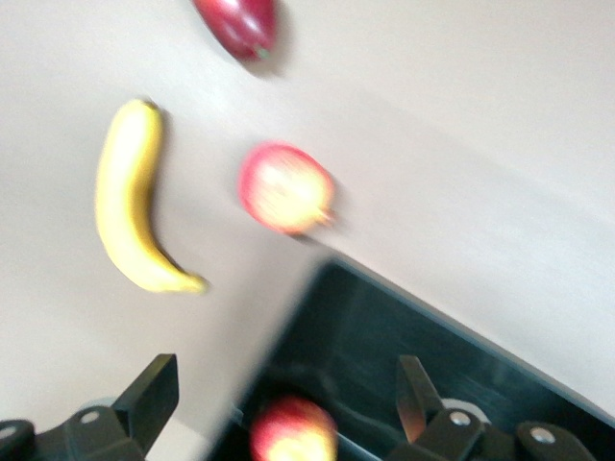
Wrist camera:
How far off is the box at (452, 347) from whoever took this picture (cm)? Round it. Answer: 37
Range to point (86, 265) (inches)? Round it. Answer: 16
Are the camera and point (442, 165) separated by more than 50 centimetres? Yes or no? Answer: No
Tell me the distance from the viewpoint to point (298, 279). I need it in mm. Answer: 381
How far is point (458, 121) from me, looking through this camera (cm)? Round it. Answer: 35
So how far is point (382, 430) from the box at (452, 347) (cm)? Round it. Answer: 12
